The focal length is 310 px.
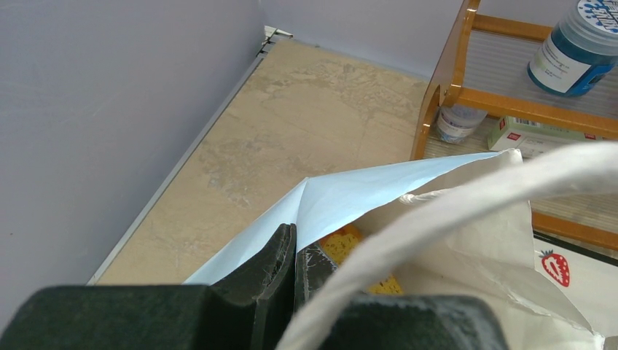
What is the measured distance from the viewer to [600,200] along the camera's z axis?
0.425m

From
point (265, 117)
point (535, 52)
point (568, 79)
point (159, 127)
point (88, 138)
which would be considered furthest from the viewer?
point (265, 117)

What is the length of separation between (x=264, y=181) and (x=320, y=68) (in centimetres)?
24.3

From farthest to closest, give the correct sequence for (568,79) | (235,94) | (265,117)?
(235,94)
(265,117)
(568,79)

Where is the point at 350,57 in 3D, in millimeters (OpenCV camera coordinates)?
(67, -219, 571)

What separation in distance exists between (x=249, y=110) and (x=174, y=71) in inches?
4.86

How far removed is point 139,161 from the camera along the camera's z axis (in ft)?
1.445

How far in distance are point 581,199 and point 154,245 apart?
580 mm

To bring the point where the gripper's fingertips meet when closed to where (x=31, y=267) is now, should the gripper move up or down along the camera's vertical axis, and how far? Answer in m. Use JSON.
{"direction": "down", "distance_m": 0.076}

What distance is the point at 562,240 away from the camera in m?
0.391

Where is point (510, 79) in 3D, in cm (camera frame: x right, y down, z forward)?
(21.3, -10.6, 33.5)

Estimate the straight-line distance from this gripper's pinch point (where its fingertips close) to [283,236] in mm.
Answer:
27

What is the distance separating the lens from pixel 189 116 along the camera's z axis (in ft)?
1.658

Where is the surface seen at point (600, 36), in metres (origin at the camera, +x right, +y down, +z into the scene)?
(0.245, -0.121, 0.266)

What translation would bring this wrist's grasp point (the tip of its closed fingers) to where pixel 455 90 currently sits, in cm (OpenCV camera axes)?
(14.7, -11.1, 15.9)

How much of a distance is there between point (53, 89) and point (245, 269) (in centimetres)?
34.0

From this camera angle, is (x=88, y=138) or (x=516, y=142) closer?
(x=88, y=138)

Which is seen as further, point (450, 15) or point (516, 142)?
point (450, 15)

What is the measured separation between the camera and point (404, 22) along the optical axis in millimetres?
493

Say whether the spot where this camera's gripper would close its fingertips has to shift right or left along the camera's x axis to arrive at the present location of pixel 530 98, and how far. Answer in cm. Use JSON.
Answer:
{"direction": "right", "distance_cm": 23.1}

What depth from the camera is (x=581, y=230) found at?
390 millimetres

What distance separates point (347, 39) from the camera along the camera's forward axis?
0.574m

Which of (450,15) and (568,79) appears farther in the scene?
(450,15)

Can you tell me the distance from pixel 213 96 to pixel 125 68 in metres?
0.180

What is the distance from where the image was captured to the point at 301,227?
0.424 ft

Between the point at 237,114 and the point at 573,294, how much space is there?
51.3cm

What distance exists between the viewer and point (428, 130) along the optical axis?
427 millimetres
